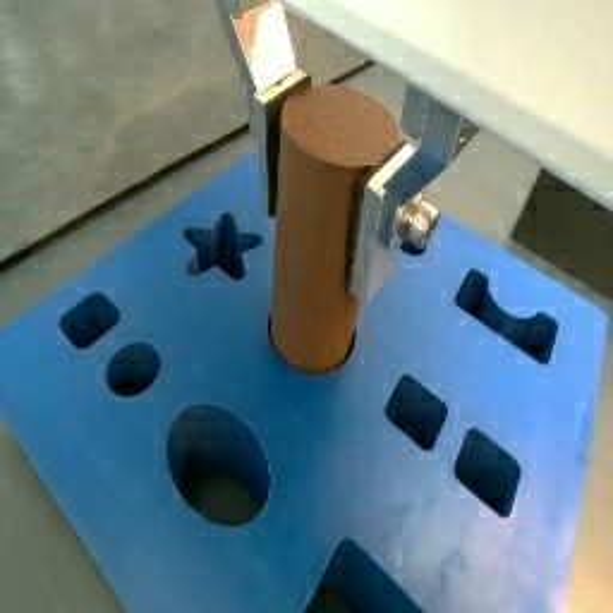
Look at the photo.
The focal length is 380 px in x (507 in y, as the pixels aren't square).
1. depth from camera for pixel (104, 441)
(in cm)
14.2 centimetres from the camera.
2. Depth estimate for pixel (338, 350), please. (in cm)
16.2 centimetres or so.
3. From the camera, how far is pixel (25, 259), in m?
Somewhere near 0.266 metres.
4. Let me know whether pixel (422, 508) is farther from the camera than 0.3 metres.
no
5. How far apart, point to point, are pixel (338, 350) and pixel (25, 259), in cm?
They're about 24.1 centimetres apart.
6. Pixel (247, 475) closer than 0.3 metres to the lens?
yes
